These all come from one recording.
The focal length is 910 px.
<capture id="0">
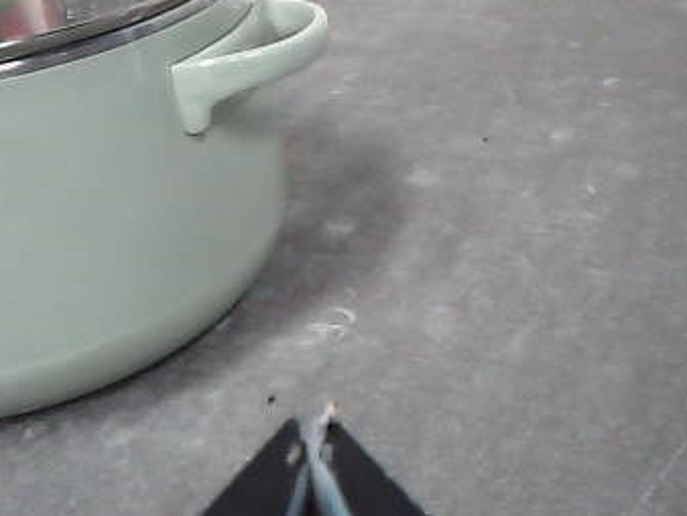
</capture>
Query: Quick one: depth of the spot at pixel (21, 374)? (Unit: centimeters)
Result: 30.1 cm
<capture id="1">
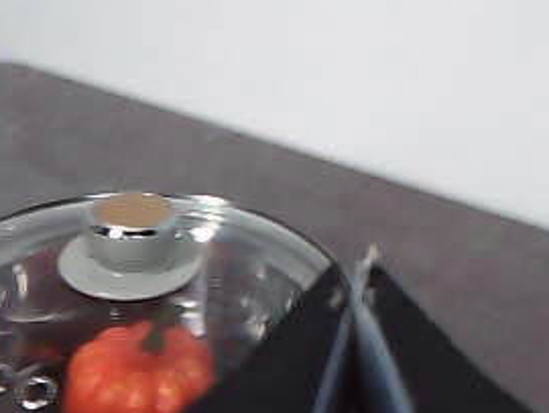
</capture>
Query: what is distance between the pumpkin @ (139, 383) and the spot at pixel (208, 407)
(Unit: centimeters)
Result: 40.5 cm
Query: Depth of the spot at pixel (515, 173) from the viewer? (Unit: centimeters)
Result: 87.3 cm
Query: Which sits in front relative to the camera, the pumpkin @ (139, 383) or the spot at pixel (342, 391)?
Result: the spot at pixel (342, 391)
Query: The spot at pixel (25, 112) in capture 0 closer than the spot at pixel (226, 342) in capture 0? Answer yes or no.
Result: yes
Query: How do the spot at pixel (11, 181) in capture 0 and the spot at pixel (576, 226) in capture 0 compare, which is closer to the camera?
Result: the spot at pixel (11, 181) in capture 0
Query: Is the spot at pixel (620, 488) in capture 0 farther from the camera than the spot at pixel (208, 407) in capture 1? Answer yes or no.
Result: yes
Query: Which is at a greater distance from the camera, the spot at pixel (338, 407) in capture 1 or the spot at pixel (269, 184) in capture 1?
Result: the spot at pixel (269, 184) in capture 1
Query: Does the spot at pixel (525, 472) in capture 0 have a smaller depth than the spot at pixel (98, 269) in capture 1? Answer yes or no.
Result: yes
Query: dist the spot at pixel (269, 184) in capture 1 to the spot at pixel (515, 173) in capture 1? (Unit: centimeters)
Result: 24.1 cm
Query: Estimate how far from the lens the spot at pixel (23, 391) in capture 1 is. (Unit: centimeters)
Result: 56.6 cm
